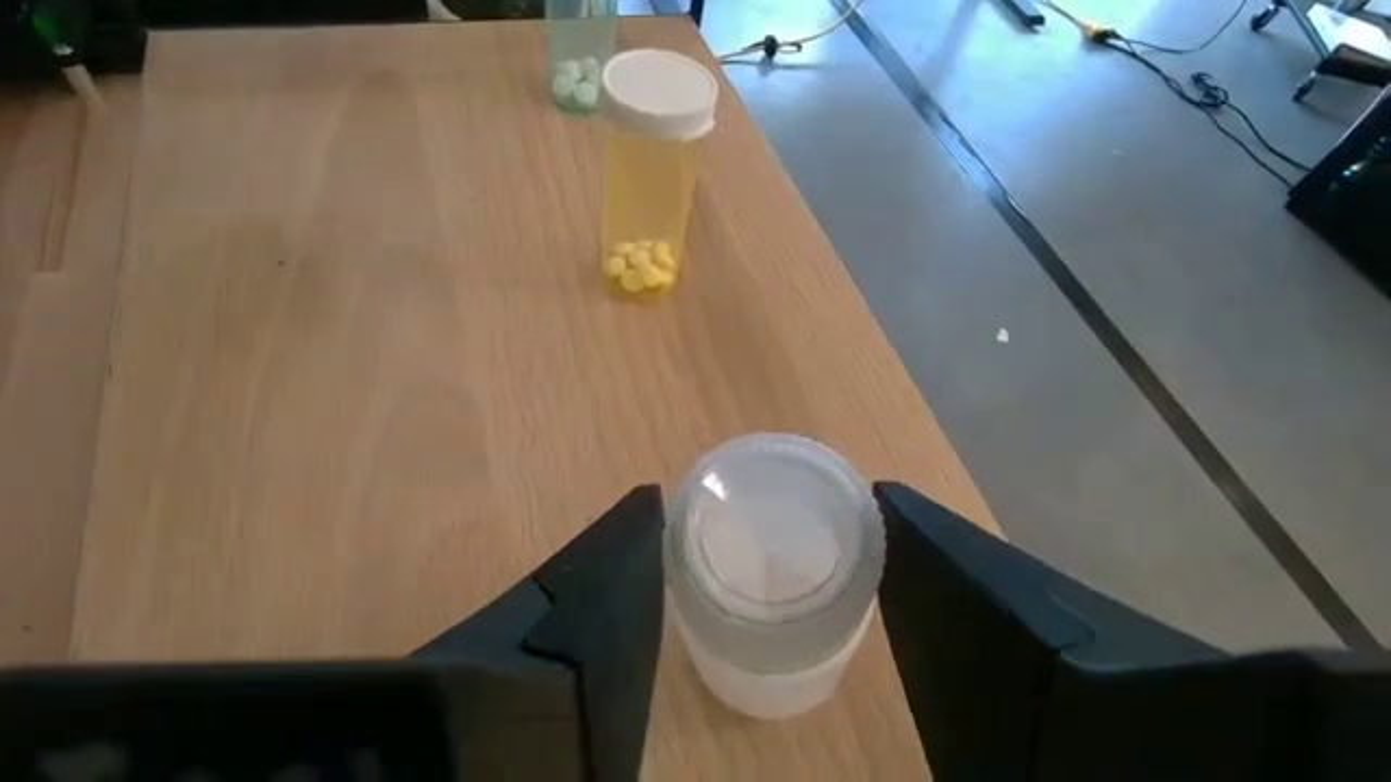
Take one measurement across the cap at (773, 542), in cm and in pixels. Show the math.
Physical span ≈ 3.6 cm
Endpoints: (773, 435), (773, 672)
Span in pixels = 672 - 435 = 237 px
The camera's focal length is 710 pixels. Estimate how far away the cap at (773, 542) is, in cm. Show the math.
Depth = focal length × physical span / span in pixels = 710 × 3.6 / 237 = 10.8 cm
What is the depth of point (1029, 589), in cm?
7.0
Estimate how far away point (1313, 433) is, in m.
1.608
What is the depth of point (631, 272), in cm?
19.7
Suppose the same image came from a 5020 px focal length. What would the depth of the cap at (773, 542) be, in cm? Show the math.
Depth = focal length × physical span / span in pixels = 5020 × 3.6 / 237 = 76.3 cm
